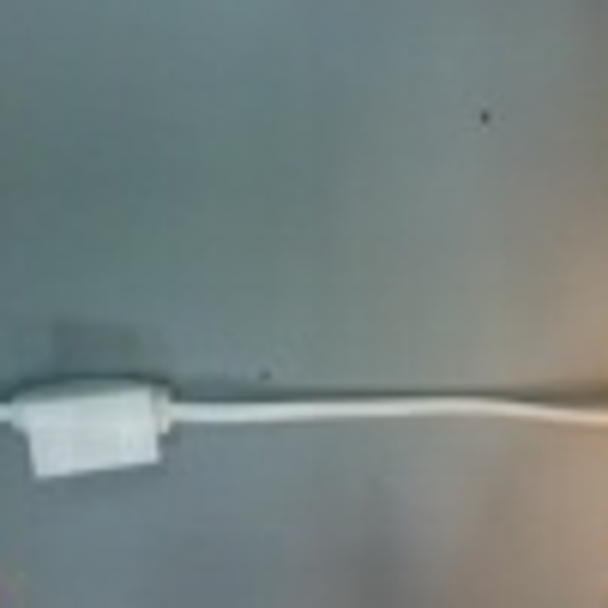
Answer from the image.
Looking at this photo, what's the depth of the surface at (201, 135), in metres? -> The surface at (201, 135) sits about 0.313 m away.
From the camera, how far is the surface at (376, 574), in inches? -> I'd estimate 14.8 in.
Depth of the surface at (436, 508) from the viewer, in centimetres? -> About 36.6 cm from the camera.
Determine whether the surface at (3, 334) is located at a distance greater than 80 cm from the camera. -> No
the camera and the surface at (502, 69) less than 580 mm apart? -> Yes
